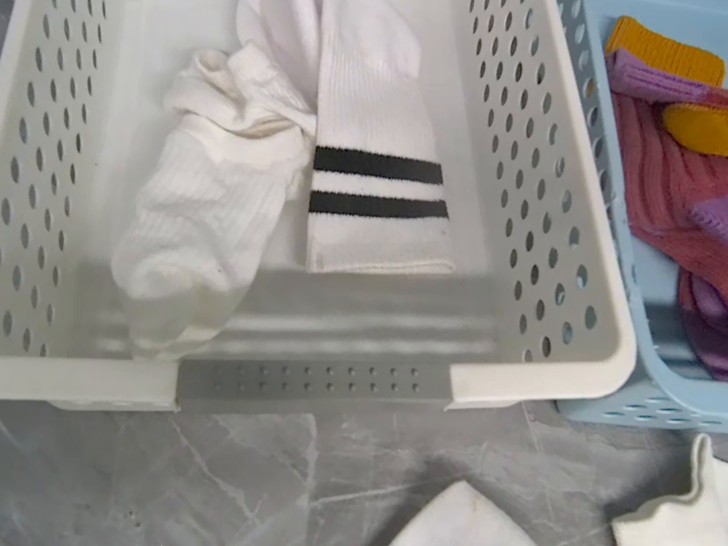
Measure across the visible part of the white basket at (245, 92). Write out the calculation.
Actual span ≈ 20.7 cm
Opposite edges: (1, 58), (587, 141)
Apparent span = √((587 - 1)² + (141 - 58)²) = 592 px
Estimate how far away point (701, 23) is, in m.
0.388
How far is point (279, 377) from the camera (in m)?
0.167
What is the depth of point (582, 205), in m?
0.216
